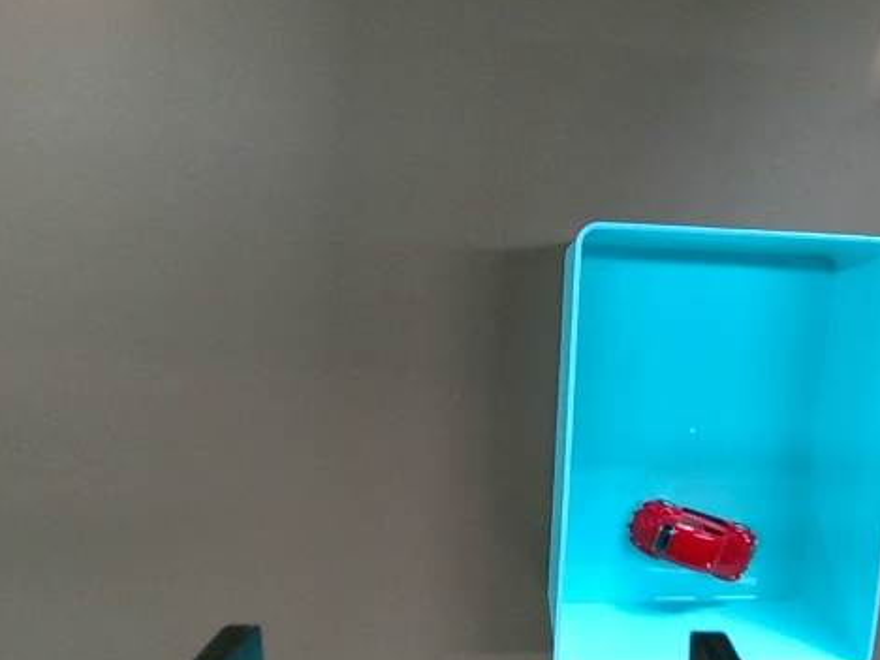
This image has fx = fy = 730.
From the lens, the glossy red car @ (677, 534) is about 53 cm away.
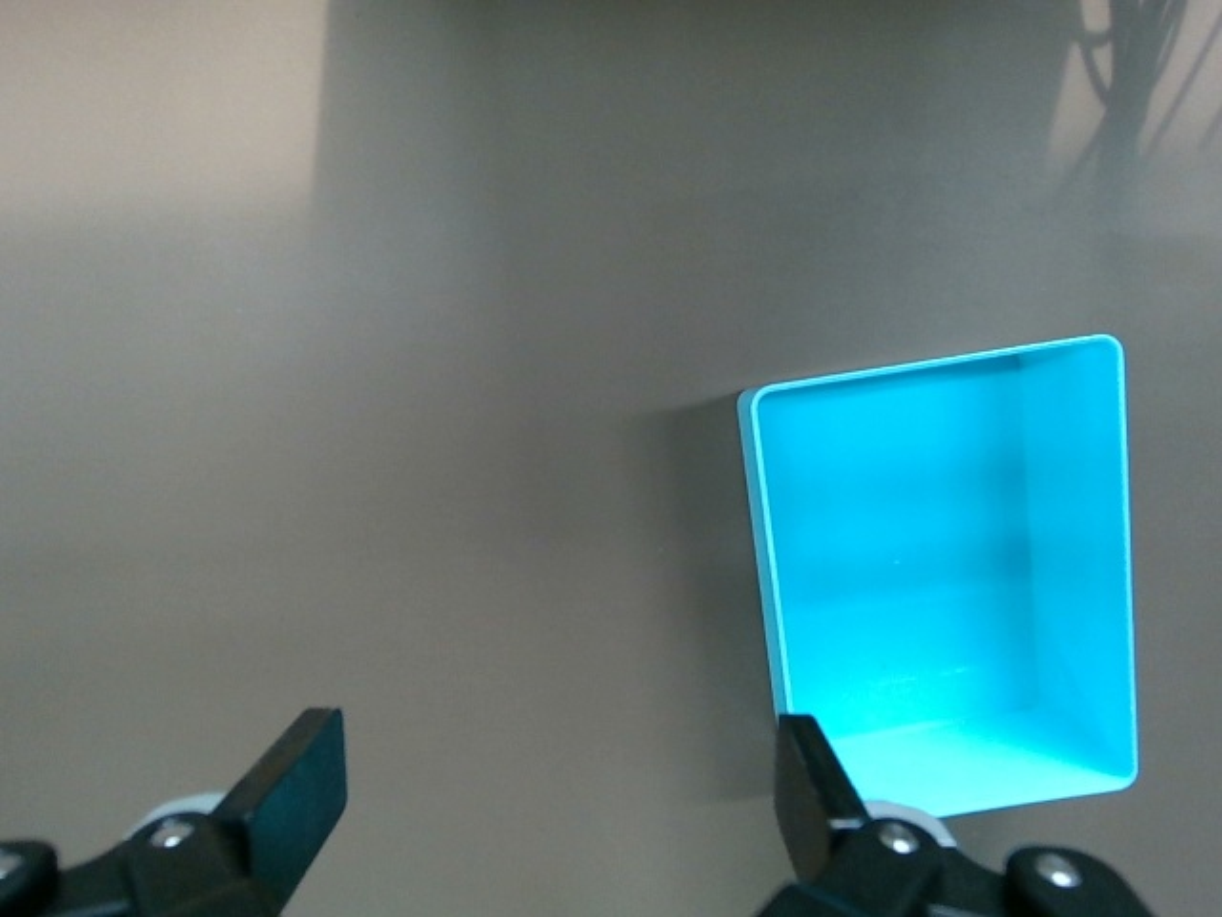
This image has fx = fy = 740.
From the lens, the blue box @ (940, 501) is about 56 cm away.
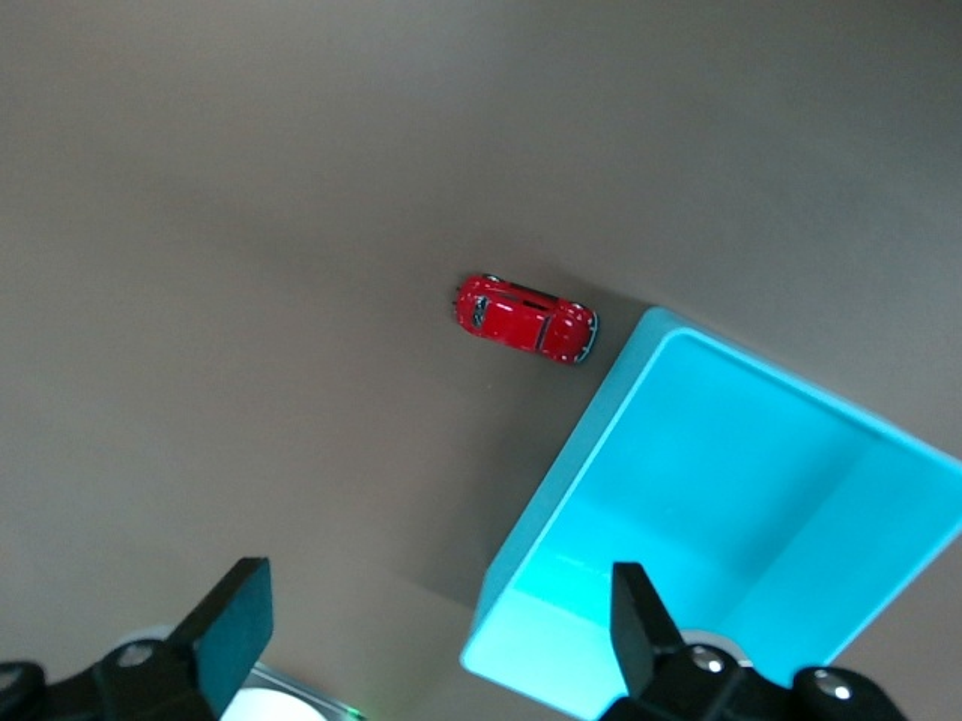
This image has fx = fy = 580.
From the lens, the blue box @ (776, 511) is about 45 cm away.
